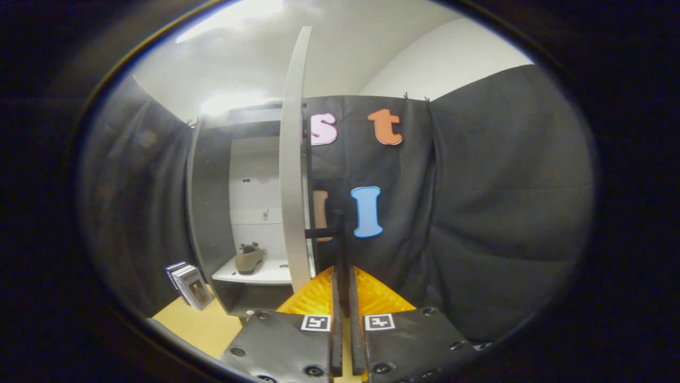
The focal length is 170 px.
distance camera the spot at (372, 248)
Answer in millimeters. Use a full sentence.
The distance from the camera to the spot at (372, 248) is 971 millimeters.
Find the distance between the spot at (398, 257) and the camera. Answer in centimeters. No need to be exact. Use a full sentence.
The distance between the lens and the spot at (398, 257) is 98 centimeters.
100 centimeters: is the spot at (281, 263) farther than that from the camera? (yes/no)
No
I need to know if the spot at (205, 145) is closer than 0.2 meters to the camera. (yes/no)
No
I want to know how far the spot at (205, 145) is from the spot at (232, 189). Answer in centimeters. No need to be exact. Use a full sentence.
The distance separating the spot at (205, 145) and the spot at (232, 189) is roughly 29 centimeters.
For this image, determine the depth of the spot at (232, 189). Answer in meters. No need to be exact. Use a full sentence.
Looking through the camera, the spot at (232, 189) is about 0.66 meters away.
